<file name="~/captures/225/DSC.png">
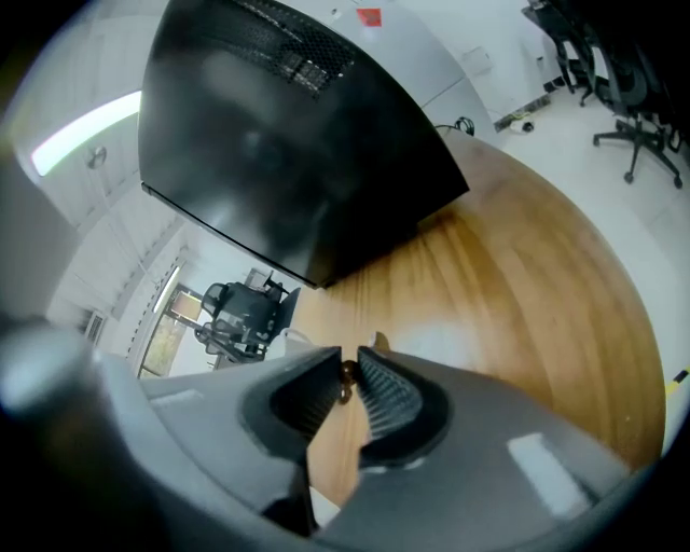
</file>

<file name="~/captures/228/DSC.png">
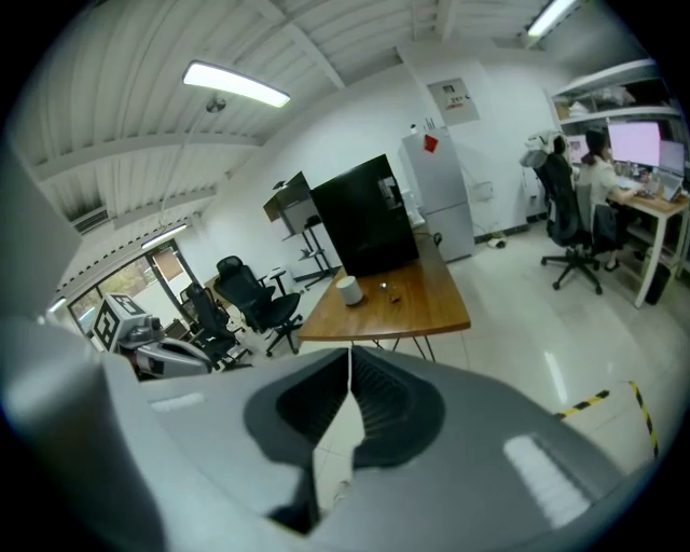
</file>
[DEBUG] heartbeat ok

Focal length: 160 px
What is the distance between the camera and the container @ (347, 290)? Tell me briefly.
Depth: 0.620 meters.
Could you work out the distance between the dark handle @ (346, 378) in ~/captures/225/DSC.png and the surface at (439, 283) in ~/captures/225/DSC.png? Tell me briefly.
Estimated: 0.146 meters.
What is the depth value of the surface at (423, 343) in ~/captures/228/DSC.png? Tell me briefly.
About 1.072 meters from the camera.
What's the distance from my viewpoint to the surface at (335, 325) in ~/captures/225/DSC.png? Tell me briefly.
Close to 0.297 meters.
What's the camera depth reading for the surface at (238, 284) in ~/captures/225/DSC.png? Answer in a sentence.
That's 1.547 meters.
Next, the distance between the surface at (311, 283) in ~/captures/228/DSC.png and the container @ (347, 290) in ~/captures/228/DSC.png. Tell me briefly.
Around 2.479 meters.
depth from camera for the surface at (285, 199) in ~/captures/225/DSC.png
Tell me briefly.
About 0.209 meters from the camera.
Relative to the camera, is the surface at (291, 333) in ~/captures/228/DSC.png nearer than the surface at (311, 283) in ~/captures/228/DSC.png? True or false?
True
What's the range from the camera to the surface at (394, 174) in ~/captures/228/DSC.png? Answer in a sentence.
The depth is 1.905 meters.
